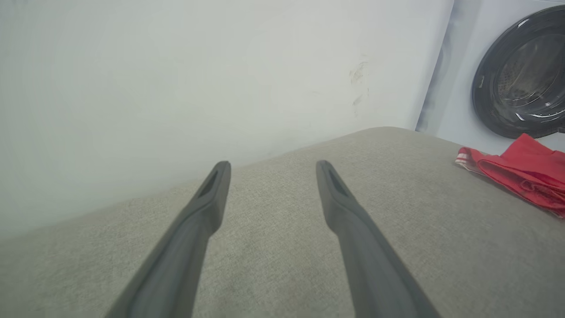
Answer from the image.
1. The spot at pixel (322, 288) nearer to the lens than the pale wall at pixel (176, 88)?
yes
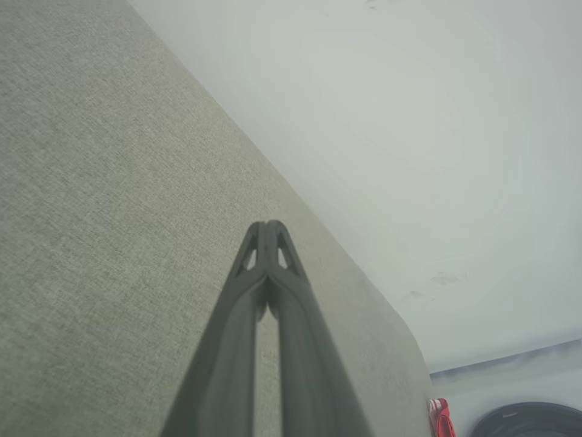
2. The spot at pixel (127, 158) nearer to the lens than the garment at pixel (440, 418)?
yes
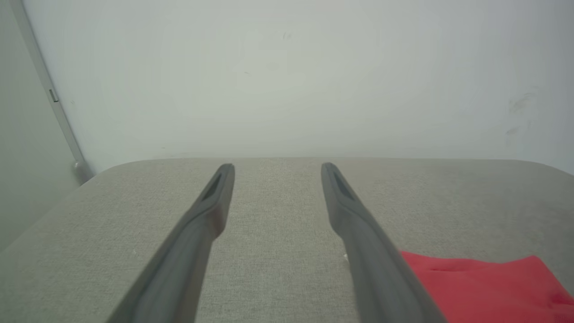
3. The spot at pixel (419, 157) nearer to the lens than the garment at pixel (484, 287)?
no
